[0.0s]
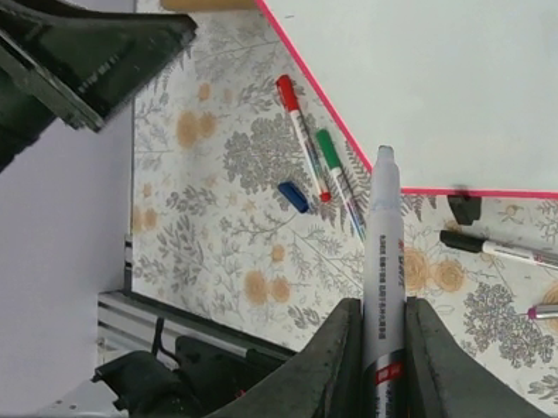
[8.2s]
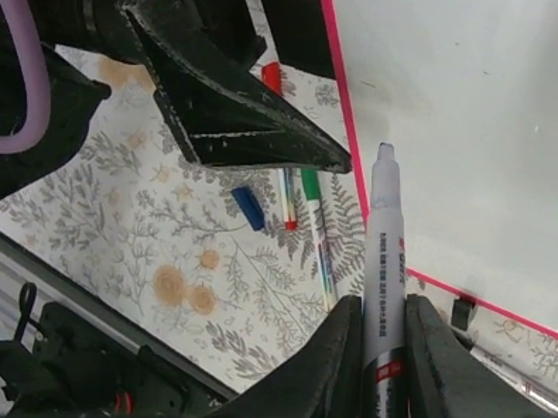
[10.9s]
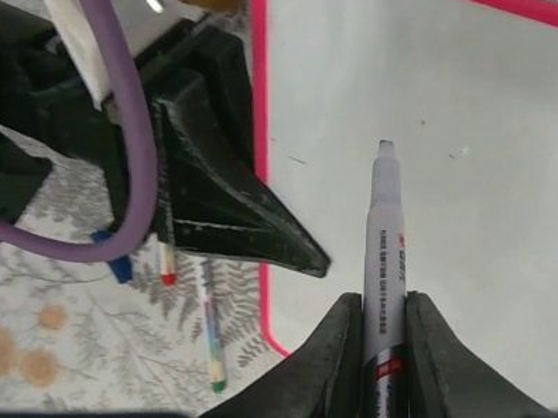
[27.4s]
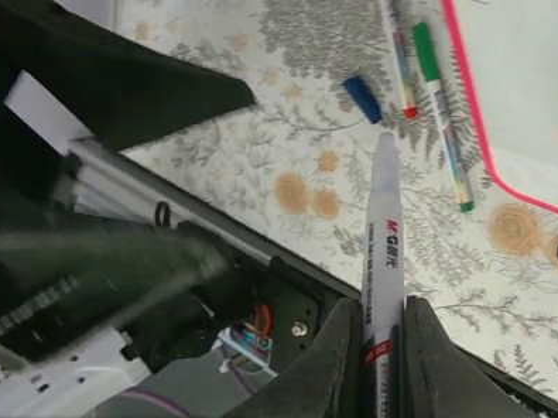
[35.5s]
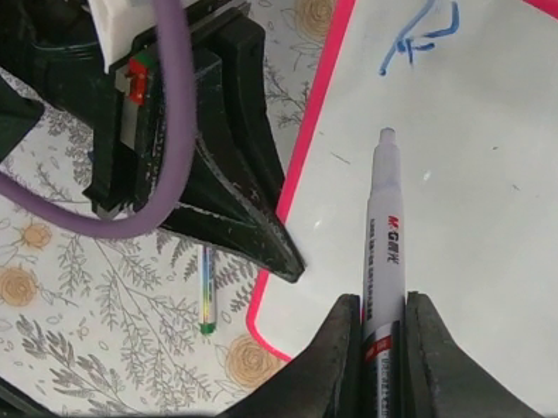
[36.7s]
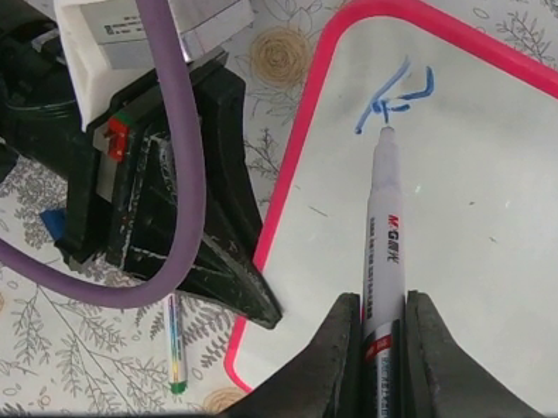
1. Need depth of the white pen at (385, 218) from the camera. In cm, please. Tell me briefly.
Roughly 15.3 cm from the viewpoint.
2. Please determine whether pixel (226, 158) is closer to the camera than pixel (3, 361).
Yes
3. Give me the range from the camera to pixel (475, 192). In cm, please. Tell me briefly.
I'd estimate 20.8 cm.
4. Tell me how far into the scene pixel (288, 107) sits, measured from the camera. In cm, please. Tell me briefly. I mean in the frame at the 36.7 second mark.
That's 40.3 cm.
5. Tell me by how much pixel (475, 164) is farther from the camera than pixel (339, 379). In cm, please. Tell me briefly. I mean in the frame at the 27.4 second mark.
34.4 cm, approximately.
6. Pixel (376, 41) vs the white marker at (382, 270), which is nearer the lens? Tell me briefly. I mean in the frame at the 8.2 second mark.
Closer: the white marker at (382, 270)
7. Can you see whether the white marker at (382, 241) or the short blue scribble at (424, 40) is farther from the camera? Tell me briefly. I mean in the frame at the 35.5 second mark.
The short blue scribble sits farther back.
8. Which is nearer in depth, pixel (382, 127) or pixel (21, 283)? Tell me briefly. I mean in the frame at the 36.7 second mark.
Pixel (382, 127).
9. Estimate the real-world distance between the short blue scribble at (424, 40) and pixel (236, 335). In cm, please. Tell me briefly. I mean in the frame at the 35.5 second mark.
Roughly 27.6 cm.
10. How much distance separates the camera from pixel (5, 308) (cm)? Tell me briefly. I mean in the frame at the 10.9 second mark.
Pixel (5, 308) sits about 48.9 cm away.
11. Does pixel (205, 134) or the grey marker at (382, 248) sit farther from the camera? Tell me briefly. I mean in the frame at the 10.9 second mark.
I'd go with pixel (205, 134).
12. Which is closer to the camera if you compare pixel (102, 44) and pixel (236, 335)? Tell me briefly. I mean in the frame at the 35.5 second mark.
Pixel (102, 44), I think.
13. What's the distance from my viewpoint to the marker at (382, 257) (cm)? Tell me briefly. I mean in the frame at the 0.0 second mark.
Around 14.7 cm.
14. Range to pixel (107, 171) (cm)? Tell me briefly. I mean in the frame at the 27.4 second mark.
It's roughly 75.9 cm from the lens.
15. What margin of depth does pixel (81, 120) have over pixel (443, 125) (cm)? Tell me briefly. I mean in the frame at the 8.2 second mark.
By about 6.6 cm.
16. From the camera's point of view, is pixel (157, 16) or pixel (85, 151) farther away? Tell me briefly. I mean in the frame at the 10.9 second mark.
It's pixel (85, 151).
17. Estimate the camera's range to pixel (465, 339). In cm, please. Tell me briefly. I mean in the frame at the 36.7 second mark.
Depth: 26.5 cm.
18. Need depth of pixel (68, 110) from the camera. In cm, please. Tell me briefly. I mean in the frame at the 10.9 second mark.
Looks like 29.5 cm.
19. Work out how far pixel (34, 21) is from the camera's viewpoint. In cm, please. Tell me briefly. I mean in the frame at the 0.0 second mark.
Approximately 38.4 cm.
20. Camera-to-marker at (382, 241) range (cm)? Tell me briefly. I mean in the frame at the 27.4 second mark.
Its depth is about 15.2 cm.
